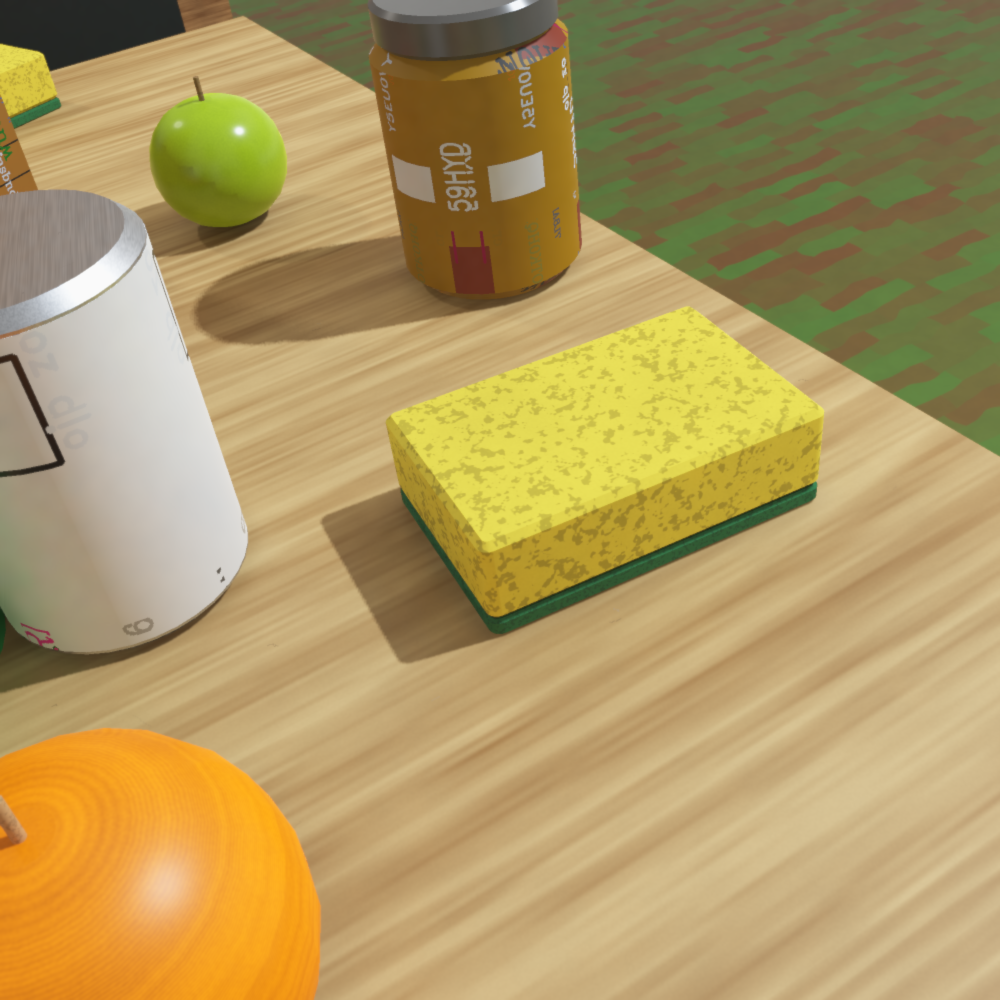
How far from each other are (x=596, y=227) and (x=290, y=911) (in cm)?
35.2

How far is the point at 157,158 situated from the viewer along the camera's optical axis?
494mm

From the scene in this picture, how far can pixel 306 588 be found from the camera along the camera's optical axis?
0.34 m

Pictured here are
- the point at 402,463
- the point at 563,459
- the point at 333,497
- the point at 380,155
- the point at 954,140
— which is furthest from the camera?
the point at 954,140

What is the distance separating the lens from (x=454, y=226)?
0.42 m

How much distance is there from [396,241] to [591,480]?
0.753 ft

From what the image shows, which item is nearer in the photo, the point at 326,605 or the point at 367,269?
the point at 326,605

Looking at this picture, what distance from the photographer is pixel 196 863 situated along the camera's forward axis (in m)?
0.19

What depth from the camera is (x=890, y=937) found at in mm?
236

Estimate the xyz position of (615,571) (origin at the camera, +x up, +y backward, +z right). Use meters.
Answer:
(-0.020, -0.319, 0.032)

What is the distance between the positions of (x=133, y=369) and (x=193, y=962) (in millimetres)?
150

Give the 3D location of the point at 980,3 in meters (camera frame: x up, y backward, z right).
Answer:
(1.374, -3.149, 1.330)

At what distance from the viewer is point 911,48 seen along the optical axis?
9.699ft

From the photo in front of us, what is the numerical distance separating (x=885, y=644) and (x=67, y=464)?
0.21 m

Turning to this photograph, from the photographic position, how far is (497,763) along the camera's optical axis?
0.28m

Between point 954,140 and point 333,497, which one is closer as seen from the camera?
point 333,497

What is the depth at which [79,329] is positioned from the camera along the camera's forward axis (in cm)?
26.3

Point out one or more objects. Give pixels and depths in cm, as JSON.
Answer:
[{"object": "sponge", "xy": [602, 463], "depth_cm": 31.1}, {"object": "jar", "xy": [478, 141], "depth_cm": 40.2}]
